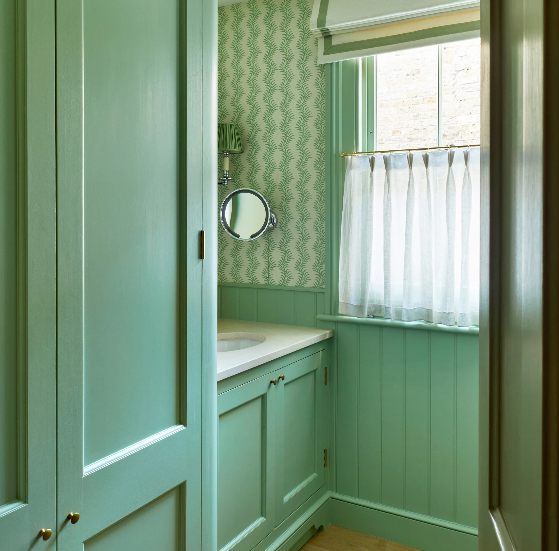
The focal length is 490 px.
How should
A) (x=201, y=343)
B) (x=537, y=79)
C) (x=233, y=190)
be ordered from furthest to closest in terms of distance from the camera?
(x=233, y=190) > (x=201, y=343) > (x=537, y=79)

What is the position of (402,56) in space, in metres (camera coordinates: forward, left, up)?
(2.21, -0.55, 0.99)

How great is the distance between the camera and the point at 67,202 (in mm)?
857

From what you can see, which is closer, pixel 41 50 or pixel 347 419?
pixel 41 50

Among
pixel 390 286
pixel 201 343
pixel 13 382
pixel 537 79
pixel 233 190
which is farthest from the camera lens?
pixel 233 190

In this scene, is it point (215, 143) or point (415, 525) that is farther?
point (415, 525)

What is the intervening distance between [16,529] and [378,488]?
1842 millimetres

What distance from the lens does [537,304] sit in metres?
0.39

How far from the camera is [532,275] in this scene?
41 centimetres

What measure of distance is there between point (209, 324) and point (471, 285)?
127 cm

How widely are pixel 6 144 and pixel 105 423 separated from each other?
0.54 meters

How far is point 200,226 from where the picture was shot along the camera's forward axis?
3.85 feet

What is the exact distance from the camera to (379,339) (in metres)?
2.28

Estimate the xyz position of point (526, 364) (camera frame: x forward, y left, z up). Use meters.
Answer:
(0.44, -0.22, -0.08)

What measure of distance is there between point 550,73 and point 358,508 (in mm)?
2342

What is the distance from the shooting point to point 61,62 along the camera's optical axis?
0.84 meters

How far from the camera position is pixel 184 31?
1.11 metres

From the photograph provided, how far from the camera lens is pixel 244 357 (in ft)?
5.75

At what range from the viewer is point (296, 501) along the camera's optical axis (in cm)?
211

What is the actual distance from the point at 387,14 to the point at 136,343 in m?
1.81

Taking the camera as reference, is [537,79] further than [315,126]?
No

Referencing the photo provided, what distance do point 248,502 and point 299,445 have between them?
16.0 inches

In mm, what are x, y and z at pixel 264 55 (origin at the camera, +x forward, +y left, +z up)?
(2496, 76, 1118)
